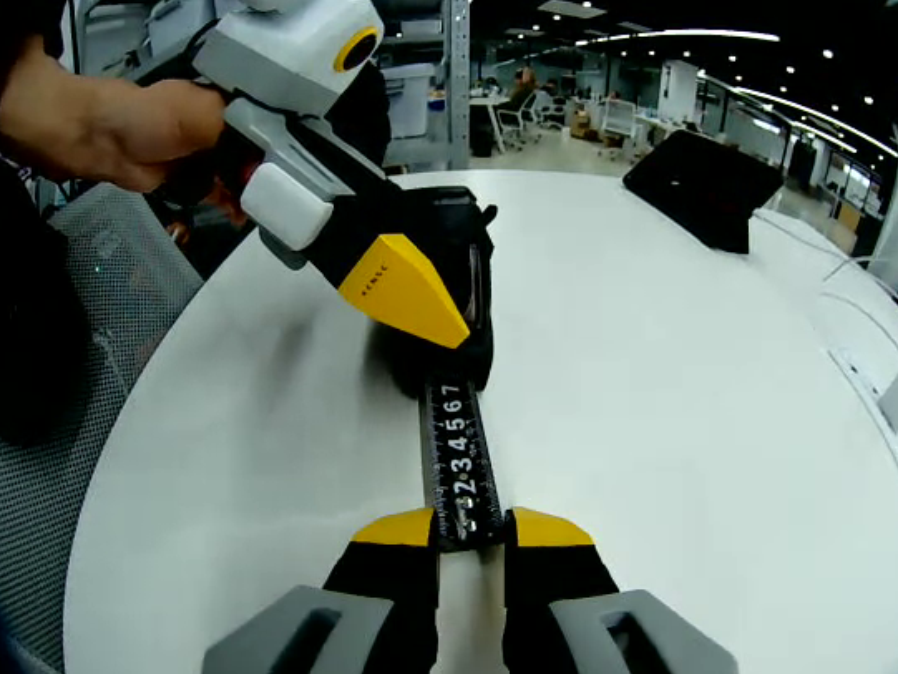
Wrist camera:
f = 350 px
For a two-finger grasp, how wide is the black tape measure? Approx. 2.3 cm.
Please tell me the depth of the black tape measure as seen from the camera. Approx. 11.8 cm.
